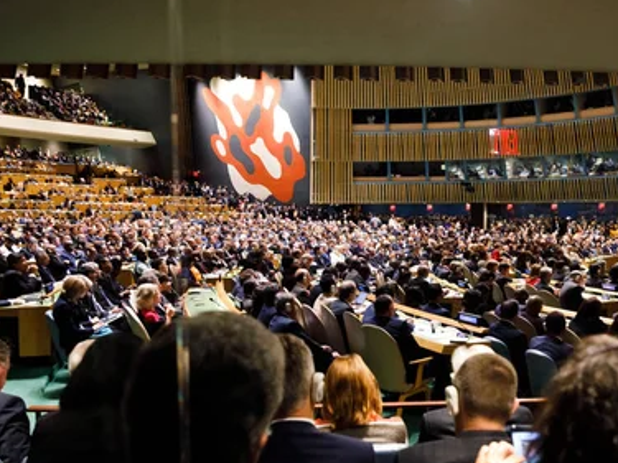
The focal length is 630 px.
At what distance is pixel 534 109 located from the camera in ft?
80.8

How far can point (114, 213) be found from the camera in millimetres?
22548

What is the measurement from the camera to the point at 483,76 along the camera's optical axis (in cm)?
488

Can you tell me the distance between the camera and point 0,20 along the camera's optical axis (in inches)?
150

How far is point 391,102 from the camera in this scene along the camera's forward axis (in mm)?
27414

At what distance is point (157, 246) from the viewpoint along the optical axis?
49.0 feet

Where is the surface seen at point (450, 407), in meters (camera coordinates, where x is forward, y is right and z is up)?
(2.42, 0.56, -0.69)

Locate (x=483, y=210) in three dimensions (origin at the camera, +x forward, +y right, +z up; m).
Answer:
(26.09, 7.34, 0.90)

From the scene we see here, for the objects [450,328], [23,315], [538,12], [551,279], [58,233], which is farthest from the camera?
[58,233]

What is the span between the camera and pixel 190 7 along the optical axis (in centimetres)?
347

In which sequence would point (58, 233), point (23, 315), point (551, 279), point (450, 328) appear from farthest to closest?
point (58, 233) > point (551, 279) > point (23, 315) > point (450, 328)

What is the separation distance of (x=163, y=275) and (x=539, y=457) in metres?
8.09

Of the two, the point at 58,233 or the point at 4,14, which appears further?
the point at 58,233

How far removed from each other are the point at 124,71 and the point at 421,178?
77.2 ft

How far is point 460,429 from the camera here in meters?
2.12

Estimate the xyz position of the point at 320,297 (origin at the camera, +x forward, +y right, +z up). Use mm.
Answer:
(6961, 134, -726)

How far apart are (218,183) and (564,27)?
26.3 m

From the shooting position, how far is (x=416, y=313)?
644 centimetres

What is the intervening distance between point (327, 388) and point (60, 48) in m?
3.03

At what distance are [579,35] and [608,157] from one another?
66.3 ft

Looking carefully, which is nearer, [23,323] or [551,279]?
[23,323]

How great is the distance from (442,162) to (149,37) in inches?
947

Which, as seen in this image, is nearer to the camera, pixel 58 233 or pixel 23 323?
pixel 23 323
